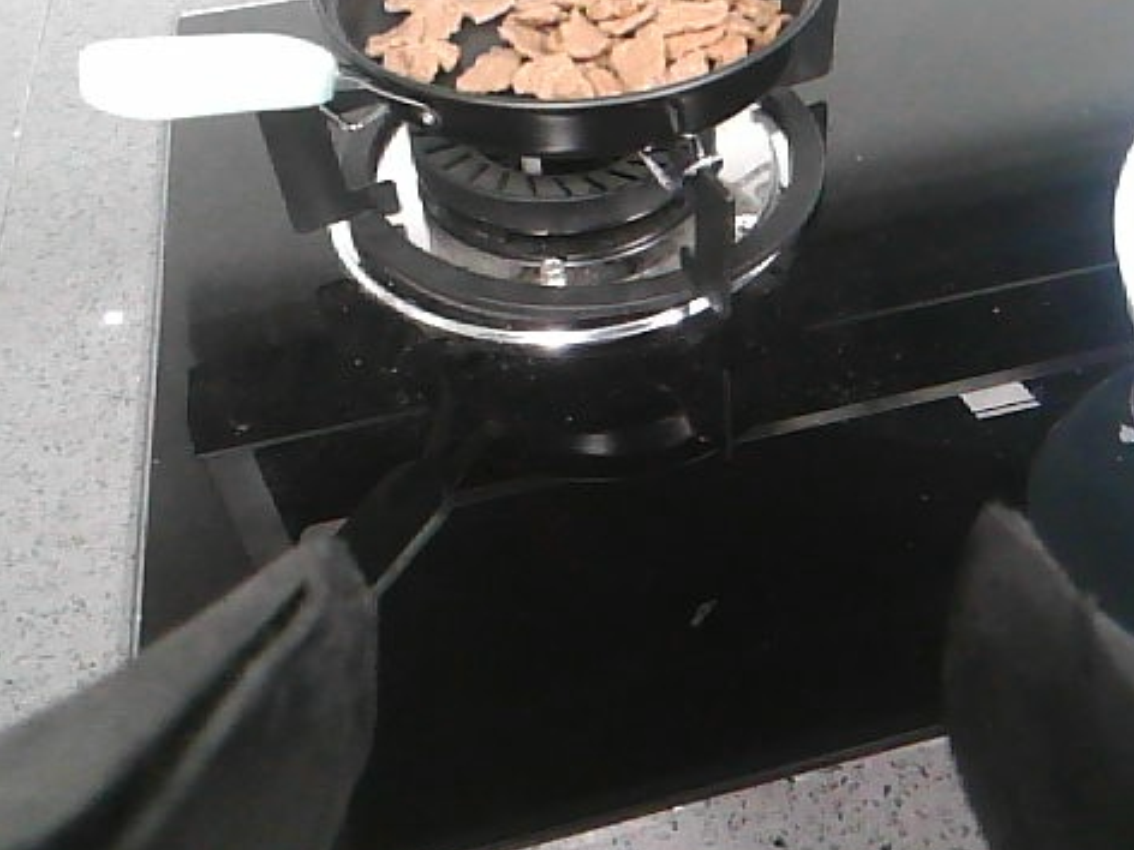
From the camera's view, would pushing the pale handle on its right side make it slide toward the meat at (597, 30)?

No

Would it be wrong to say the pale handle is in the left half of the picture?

No

